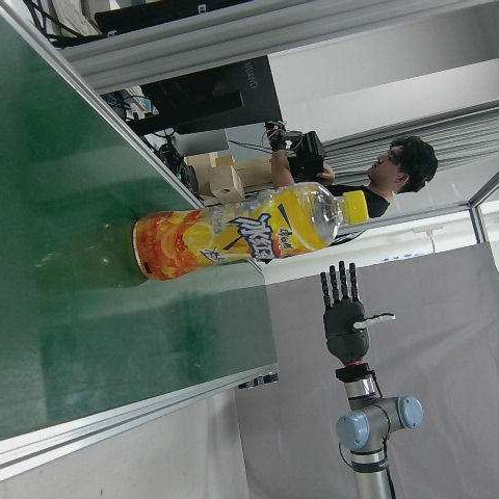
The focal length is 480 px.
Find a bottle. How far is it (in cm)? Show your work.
Position in the image: (294, 218)
Edge pixels: (135, 253), (366, 204)
Span in the image = sqrt((366 - 135)^2 + (253 - 204)^2) = 236 px
Real span: about 21.7 cm
Distance from the camera = focal length * real span / span in the image = 480 * 21.7 / 236 = 44.1 cm
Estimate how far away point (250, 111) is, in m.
1.31
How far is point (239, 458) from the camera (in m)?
1.53
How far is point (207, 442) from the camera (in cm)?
122.7
